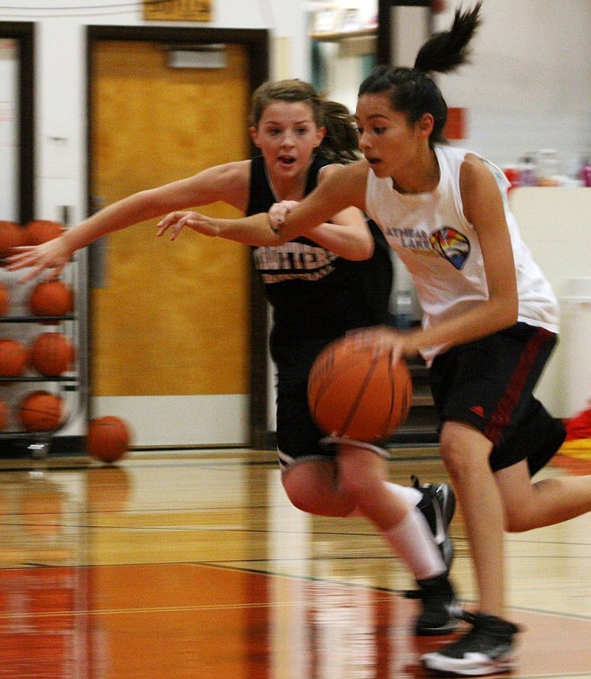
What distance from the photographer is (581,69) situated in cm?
1483

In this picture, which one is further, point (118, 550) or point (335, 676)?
point (118, 550)

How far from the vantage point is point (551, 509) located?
571 centimetres

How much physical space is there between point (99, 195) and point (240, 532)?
16.8 ft

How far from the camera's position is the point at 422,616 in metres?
5.77

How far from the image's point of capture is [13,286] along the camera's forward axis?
13008mm

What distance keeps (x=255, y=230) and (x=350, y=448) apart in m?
0.59

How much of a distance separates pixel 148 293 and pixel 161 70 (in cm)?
127

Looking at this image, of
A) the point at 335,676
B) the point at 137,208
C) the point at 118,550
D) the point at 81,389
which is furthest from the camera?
the point at 81,389

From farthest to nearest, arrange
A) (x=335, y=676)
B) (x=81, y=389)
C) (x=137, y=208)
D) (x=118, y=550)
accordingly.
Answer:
1. (x=81, y=389)
2. (x=118, y=550)
3. (x=137, y=208)
4. (x=335, y=676)

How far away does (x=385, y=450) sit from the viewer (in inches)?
243

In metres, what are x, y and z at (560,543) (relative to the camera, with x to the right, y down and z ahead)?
(0.91, 0.70, 8.35)

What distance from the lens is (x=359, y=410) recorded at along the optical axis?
17.3ft

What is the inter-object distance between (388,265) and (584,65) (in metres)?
8.29

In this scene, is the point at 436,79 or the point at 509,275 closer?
the point at 509,275

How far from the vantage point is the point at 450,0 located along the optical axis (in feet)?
46.9

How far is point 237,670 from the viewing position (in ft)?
16.7

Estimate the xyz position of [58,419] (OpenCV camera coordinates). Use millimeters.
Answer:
(-1225, 414, 12594)

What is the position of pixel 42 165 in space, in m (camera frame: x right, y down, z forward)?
(-1.39, -0.96, 13.39)

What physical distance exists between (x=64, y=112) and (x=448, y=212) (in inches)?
328

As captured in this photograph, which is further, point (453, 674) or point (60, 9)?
point (60, 9)

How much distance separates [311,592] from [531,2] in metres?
8.59

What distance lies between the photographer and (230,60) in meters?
13.9
